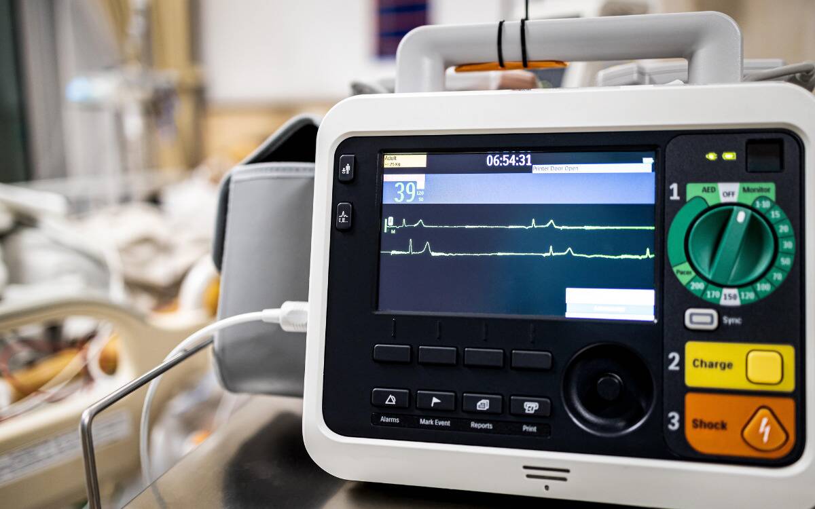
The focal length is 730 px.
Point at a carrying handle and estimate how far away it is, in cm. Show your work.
Position in the image: (577, 44)
Edges: (396, 53), (741, 39)
Size in pixels = sqrt((741 - 396)^2 + (53 - 39)^2) = 345 px
True size: about 25.1 cm
Depth = focal length * true size / size in pixels = 730 * 25.1 / 345 = 53.1 cm
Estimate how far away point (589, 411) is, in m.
0.475
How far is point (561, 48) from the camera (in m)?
0.534
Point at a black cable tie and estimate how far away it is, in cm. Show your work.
Position in the image: (523, 42)
Edges: (523, 20), (524, 68)
Size in pixels = sqrt((524 - 523)^2 + (68 - 20)^2) = 48 px
True size: about 3.5 cm
Depth = focal length * true size / size in pixels = 730 * 3.5 / 48 = 53.2 cm
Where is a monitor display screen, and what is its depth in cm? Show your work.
Position in the image: (517, 233)
Edges: (380, 231), (655, 236)
Size in pixels = sqrt((655 - 380)^2 + (236 - 231)^2) = 275 px
True size: about 18.4 cm
Depth = focal length * true size / size in pixels = 730 * 18.4 / 275 = 48.8 cm
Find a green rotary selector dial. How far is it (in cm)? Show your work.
Position in the image: (731, 243)
Edges: (674, 218), (790, 269)
Size in pixels = sqrt((790 - 674)^2 + (269 - 218)^2) = 127 px
True size: about 7.9 cm
Depth = focal length * true size / size in pixels = 730 * 7.9 / 127 = 45.4 cm
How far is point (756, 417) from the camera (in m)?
0.448
